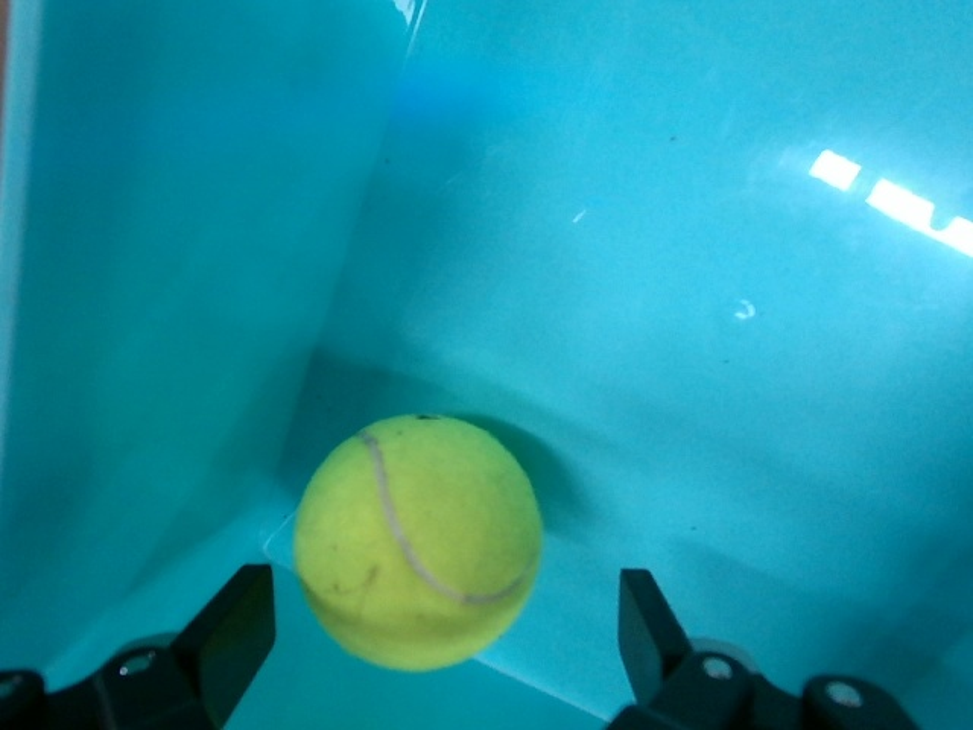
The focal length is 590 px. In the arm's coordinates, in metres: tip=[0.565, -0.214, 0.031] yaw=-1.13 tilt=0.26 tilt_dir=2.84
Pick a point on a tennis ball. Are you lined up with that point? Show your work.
Tennis ball: pixel (417, 533)
Going straight down, the gripper lands at: (451, 581)
Offset right in the image ≈ -0.003 m
Offset up in the image ≈ 0.027 m
Image right, in the arm's axes = (cos(yaw), sin(yaw)) = (cos(-1.13), sin(-1.13)) = (0.427, -0.904)
Image up, in the arm's axes = (-sin(yaw), cos(yaw)) = (0.904, 0.427)
Move = offset right × image right + offset up × image up = -0.003 × (0.427, -0.904) + 0.027 × (0.904, 0.427) = (0.023, 0.014) m
New position = tip + move = (0.565, -0.214) + (0.023, 0.014) = (0.588, -0.200) m
Distance to move = √(0.023² + 0.014²) = 0.027 m
Lined up (within 0.02 m)? 0.027 ≥ 0.02, so no
